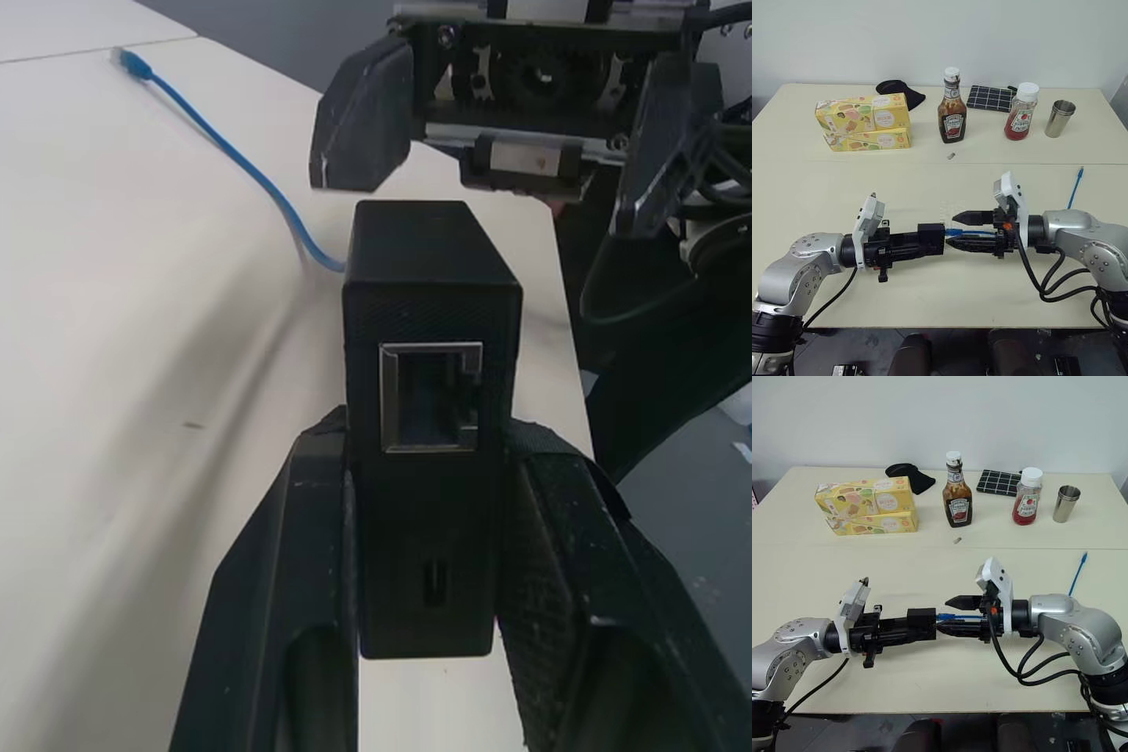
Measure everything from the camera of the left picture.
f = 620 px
The box at (428, 422) measures 2 cm across.
Along its longest axis, the box at (428, 422) measures 7 cm.
